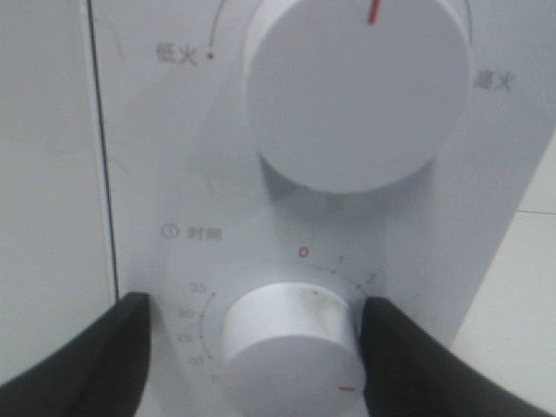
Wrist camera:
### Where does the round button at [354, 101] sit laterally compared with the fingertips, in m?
right: 0.015 meters

